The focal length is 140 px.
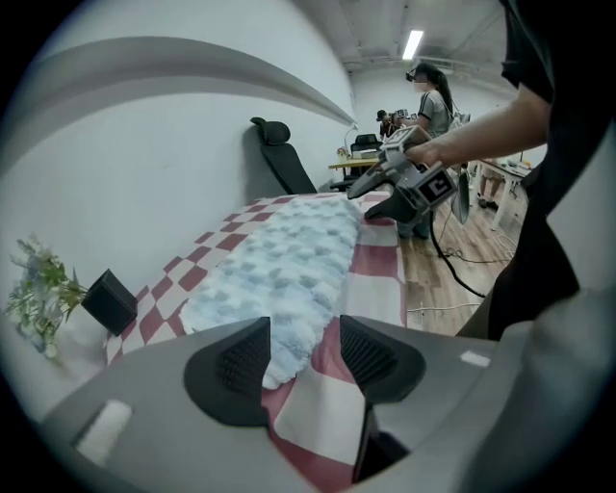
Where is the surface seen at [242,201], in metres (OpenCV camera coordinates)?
(-0.329, -0.225, 0.686)

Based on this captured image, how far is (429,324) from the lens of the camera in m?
0.66

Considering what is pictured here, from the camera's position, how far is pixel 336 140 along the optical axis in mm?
2045

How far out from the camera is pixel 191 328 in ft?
0.46

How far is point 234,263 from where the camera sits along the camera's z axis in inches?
8.44

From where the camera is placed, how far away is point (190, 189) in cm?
44.7

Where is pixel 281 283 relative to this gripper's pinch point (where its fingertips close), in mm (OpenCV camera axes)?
(-39, -7, 63)

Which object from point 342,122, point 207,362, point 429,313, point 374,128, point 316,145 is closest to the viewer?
point 207,362

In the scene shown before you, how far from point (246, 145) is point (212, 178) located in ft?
0.95

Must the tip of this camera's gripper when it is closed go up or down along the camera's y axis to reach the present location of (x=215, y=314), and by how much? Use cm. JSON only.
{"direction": "down", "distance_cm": 2.9}

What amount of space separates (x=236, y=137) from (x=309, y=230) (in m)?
0.71

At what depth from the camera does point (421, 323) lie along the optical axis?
681 mm

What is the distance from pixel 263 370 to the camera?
0.08 meters

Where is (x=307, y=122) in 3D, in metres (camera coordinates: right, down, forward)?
(0.006, -1.230, 1.193)

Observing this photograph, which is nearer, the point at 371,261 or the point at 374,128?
the point at 371,261

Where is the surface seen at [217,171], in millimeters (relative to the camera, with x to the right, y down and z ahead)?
(-393, -325, 537)

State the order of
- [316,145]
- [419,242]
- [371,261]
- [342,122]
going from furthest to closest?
1. [342,122]
2. [316,145]
3. [419,242]
4. [371,261]

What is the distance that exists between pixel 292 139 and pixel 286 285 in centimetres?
123.4

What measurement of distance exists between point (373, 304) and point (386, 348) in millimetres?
123

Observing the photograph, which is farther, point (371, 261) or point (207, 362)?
point (371, 261)

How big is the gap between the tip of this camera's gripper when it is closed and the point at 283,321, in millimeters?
47

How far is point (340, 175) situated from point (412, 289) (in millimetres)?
2040

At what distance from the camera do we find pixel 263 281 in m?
0.18

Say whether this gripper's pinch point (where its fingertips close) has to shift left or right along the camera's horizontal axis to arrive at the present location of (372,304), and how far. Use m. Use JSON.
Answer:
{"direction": "right", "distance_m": 0.072}

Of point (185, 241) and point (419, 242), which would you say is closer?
point (185, 241)

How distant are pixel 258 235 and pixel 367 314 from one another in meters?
0.22

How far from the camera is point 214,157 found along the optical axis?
1.672 ft
